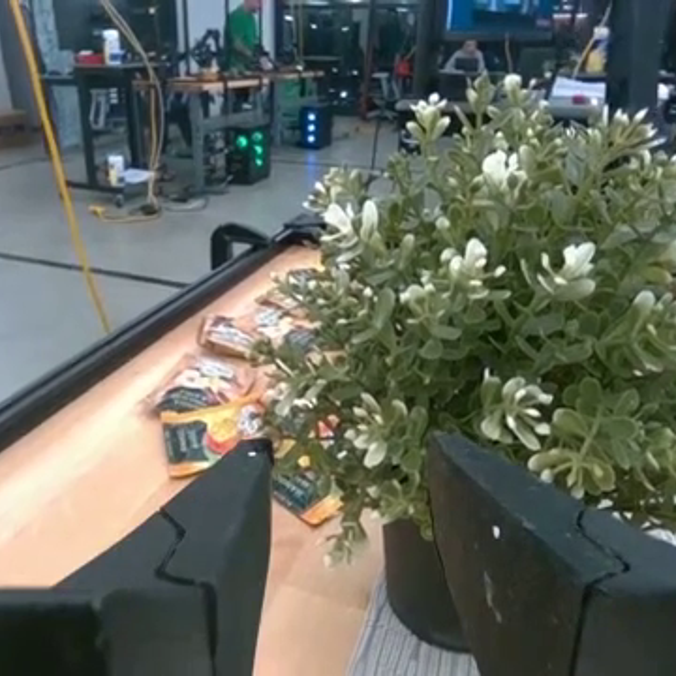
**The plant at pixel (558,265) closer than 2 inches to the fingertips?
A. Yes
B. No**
B. No

